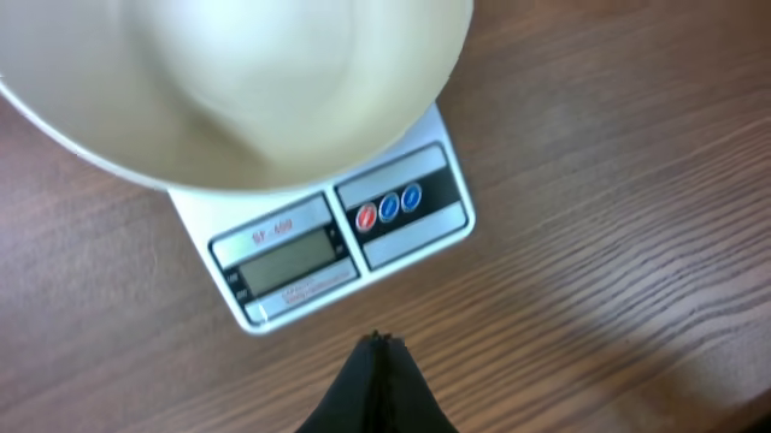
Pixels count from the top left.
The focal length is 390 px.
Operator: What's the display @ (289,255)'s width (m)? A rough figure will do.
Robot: 0.02 m.
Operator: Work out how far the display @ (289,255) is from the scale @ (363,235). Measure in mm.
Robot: 42 mm.
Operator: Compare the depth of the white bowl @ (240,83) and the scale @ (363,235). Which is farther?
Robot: The scale.
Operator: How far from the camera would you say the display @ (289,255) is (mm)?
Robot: 215 mm.
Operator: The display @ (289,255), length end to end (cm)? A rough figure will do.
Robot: 5 cm.
